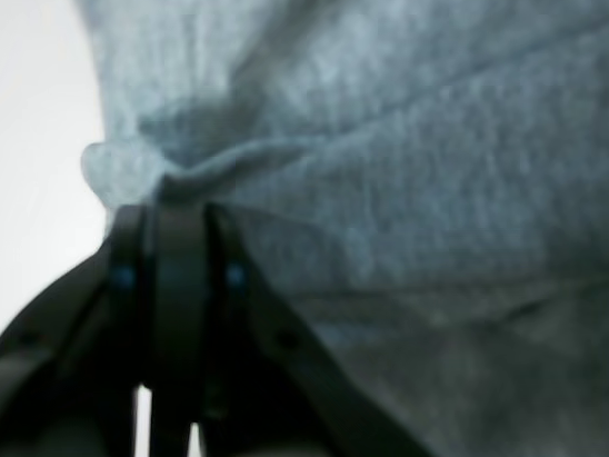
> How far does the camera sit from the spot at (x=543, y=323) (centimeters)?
That's 15.4 centimeters.
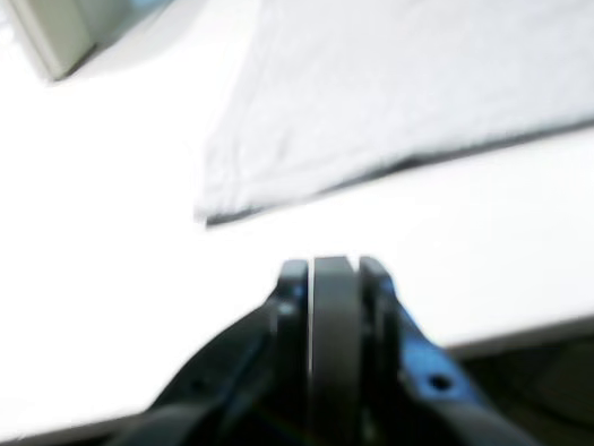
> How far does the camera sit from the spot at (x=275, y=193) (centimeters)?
That's 29.3 centimeters.
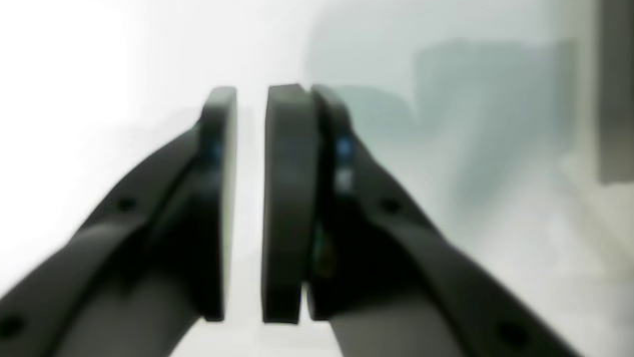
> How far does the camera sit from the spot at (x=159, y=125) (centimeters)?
That's 16.6 centimeters.
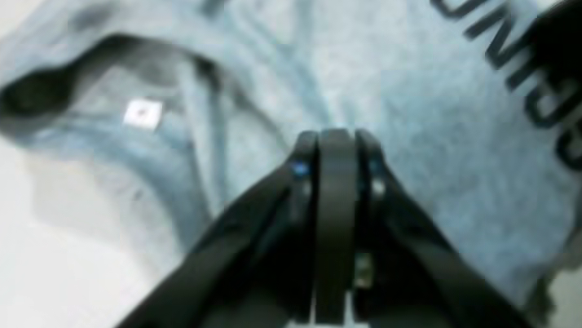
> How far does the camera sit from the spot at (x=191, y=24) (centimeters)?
That's 21.6 centimeters.
